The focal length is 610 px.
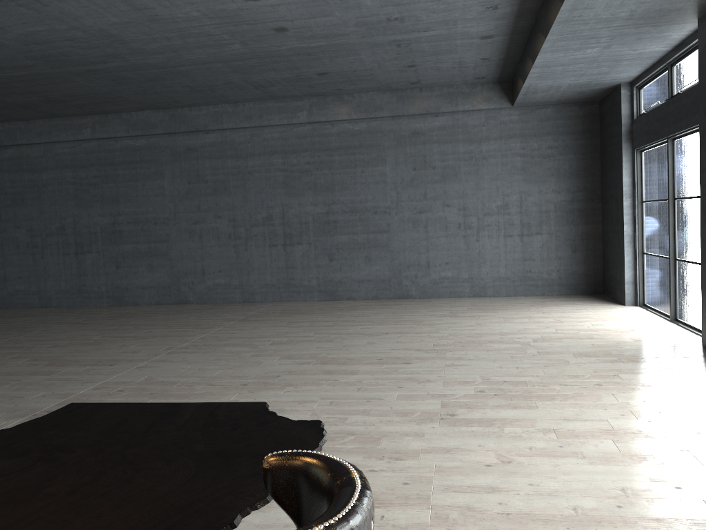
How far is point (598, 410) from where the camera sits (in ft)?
16.7

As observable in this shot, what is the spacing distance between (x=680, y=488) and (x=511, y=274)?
9.08 metres

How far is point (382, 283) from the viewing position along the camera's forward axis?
42.6 ft

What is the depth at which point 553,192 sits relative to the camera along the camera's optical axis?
12288 millimetres

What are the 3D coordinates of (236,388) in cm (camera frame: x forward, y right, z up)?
(633, -121, -135)

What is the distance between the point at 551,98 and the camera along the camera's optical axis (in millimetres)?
11465

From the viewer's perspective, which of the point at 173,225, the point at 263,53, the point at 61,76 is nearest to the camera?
the point at 263,53

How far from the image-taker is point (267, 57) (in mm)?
9705

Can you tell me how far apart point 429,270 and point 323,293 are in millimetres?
2341

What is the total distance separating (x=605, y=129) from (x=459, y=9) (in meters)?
5.11

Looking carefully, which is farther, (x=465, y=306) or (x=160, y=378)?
(x=465, y=306)

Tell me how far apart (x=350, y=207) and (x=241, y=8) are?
601 cm

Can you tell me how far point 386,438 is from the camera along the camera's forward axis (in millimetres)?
4679

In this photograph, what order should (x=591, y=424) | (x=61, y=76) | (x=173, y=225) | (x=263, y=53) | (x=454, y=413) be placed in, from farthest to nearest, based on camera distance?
(x=173, y=225) > (x=61, y=76) > (x=263, y=53) > (x=454, y=413) > (x=591, y=424)

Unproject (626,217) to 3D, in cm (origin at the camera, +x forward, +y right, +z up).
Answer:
(1053, 471, 72)

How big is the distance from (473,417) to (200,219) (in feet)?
32.3

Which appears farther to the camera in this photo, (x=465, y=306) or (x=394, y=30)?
(x=465, y=306)

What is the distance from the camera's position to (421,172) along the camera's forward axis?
1271 cm

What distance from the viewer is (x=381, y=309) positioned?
456 inches

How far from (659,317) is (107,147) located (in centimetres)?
1172

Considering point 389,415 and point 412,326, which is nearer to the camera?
point 389,415

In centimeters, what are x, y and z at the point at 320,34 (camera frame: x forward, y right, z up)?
(866, -45, 317)

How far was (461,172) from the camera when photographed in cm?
1257
